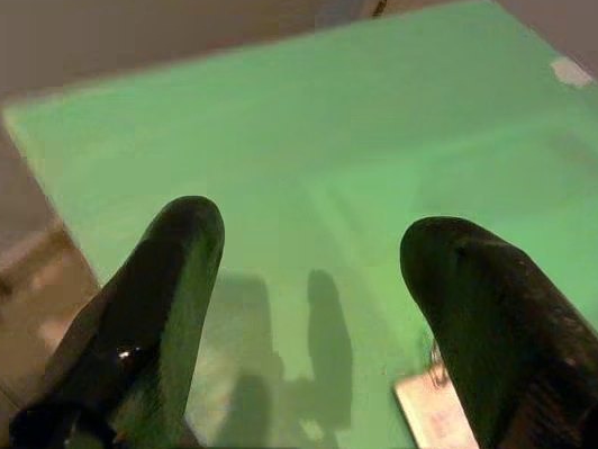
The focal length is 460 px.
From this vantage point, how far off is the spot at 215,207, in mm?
103 millimetres.

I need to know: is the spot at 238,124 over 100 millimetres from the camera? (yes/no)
Yes.

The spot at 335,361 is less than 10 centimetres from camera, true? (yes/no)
No.

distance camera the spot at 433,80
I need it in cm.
30.7 centimetres.

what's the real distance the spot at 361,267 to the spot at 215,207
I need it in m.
0.115 metres.

